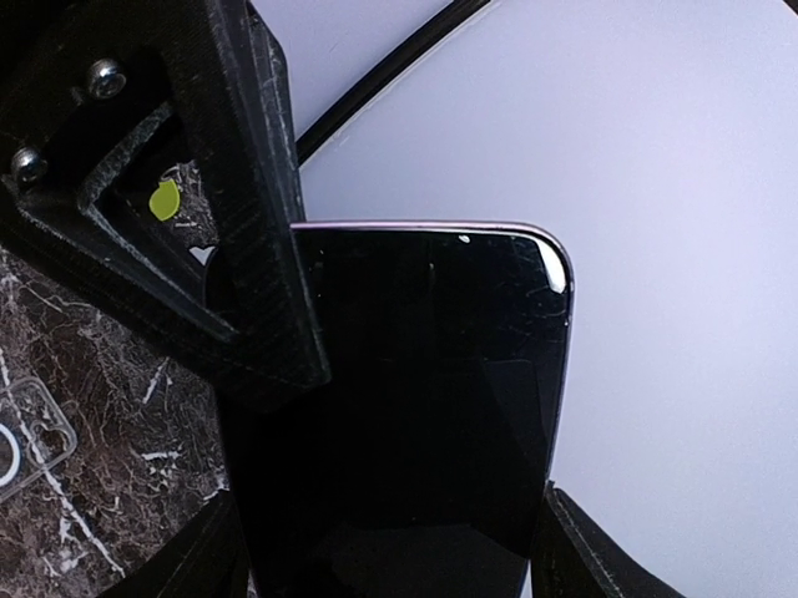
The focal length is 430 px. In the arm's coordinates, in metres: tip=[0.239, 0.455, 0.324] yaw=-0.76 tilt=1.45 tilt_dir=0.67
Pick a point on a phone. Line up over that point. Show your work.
Phone: at (394, 482)
Where the gripper would land: (388, 516)
Error right in the image ≈ -0.012 m
Error up in the image ≈ 0.000 m
Image right, in the arm's axes = (cos(yaw), sin(yaw)) = (cos(-0.76), sin(-0.76)) = (0.725, -0.689)
Image up, in the arm's axes = (-sin(yaw), cos(yaw)) = (0.689, 0.725)
Move = error right * image right + error up * image up = -0.012 * (0.725, -0.689) + 0.000 * (0.689, 0.725) = (-0.009, 0.008) m
New position = tip + move = (0.239, 0.455) + (-0.009, 0.008) = (0.230, 0.463) m
Distance to move = sqrt((-0.009)^2 + 0.008^2) = 0.012 m
Lined up before moving (within 0.02 m)? 0.012 < 0.02, so yes
